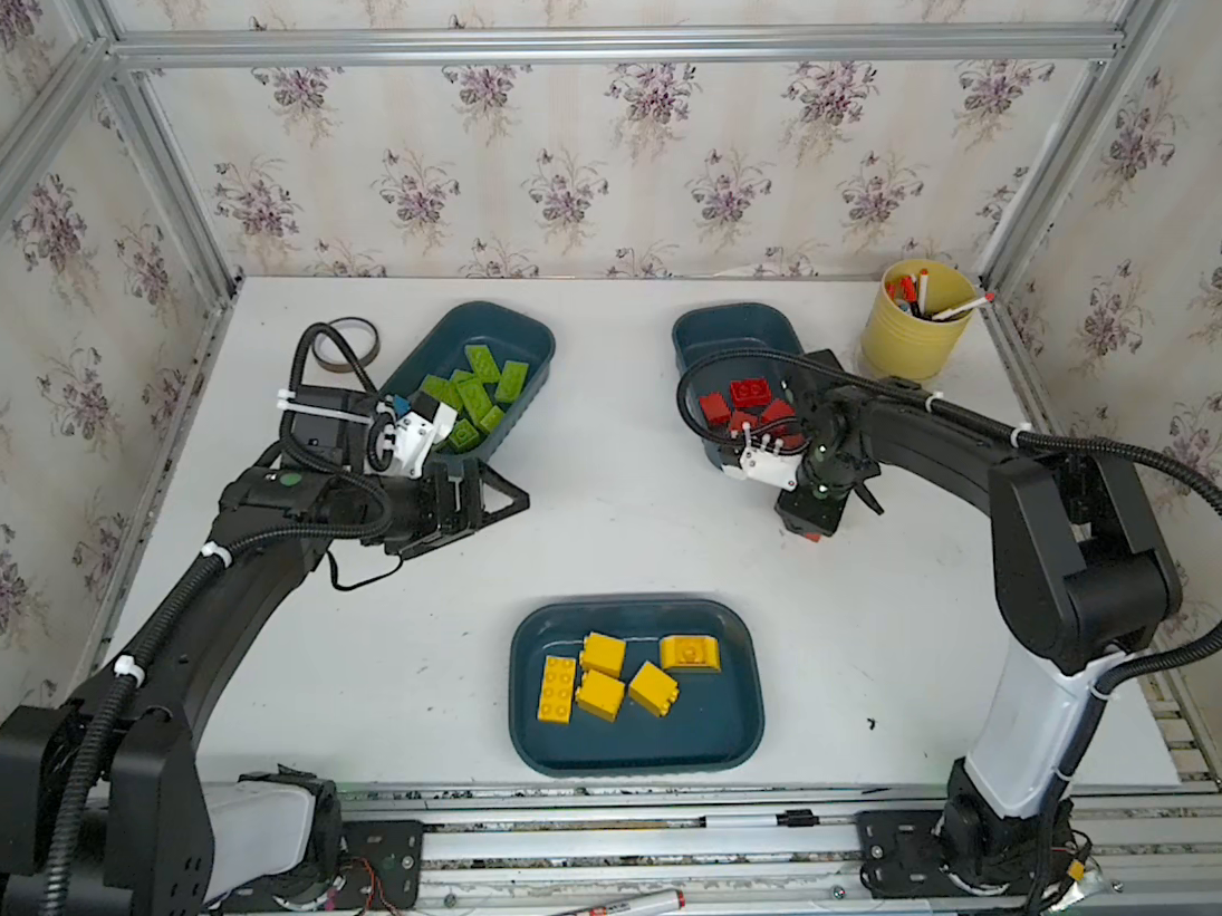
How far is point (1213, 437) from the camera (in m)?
0.89
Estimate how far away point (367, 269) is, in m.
1.25
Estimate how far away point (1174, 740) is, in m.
0.84
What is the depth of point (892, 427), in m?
0.68
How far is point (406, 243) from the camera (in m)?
1.22
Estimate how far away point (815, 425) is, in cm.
76.8
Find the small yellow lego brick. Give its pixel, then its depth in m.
(600, 694), 0.822 m
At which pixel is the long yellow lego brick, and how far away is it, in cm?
(558, 676), 84.7 cm
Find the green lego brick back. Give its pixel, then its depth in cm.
(480, 357), 112.2 cm
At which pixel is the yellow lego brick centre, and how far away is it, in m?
(603, 651), 0.851 m
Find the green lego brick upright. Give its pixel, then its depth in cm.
(508, 385), 109.5 cm
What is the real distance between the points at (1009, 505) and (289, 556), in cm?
48.0
